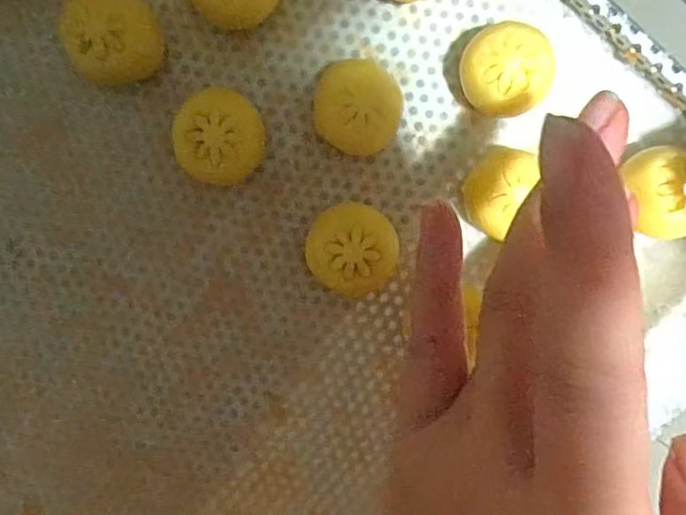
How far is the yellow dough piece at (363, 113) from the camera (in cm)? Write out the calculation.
Edge pixels: (357, 58), (357, 156)
Physical span ≈ 3.0 cm
Span in pixels = 156 − 58 = 98 px
Focal length ≈ 610 px
Distance from the camera = focal length × physical span ÷ span in pixels = 610 × 3.0 ÷ 98 = 18.7 cm
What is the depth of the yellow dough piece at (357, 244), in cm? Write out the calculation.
Edge pixels: (303, 249), (399, 249)
Physical span ≈ 3.1 cm
Span in pixels = 399 − 303 = 96 px
Distance from the camera = focal length × physical span ÷ span in pixels = 610 × 3.1 ÷ 96 = 19.7 cm
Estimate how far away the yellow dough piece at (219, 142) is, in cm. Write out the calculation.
Edge pixels: (218, 86), (218, 185)
Physical span ≈ 3.1 cm
Span in pixels = 185 − 86 = 99 px
Distance from the camera = focal length × physical span ÷ span in pixels = 610 × 3.1 ÷ 99 = 19.1 cm
